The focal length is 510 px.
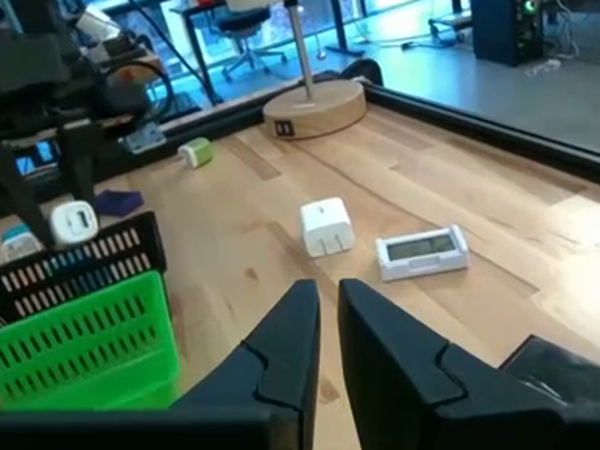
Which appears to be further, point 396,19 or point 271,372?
point 396,19

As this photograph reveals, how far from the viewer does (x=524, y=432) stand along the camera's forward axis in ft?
0.134

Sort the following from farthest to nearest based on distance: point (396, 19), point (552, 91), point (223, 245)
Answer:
1. point (396, 19)
2. point (552, 91)
3. point (223, 245)

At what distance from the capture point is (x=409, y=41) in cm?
439.6

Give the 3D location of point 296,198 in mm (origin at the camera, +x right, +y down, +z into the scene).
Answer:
(-3, -27, 514)

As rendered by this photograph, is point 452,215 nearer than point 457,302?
No

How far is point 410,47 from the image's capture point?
4378mm

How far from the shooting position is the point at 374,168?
530mm

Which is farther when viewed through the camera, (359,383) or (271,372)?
(359,383)

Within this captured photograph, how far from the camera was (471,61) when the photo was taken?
3677 millimetres

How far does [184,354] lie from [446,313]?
176 mm

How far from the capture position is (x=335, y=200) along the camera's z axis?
43.2 centimetres

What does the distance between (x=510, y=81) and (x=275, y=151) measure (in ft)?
9.657

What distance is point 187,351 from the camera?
0.351m

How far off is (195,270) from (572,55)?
352.1cm

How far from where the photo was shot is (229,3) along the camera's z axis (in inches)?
24.19

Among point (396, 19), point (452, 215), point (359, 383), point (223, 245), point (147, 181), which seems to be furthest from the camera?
point (396, 19)

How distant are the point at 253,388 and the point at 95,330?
11.95 inches

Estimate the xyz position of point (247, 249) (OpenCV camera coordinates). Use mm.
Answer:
(-47, 22, 450)

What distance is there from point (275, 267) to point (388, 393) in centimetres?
34.3

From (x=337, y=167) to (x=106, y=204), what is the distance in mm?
275

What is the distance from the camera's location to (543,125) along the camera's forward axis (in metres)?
2.508

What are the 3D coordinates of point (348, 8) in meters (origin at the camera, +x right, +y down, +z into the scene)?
(0.453, -2.037, 4.775)
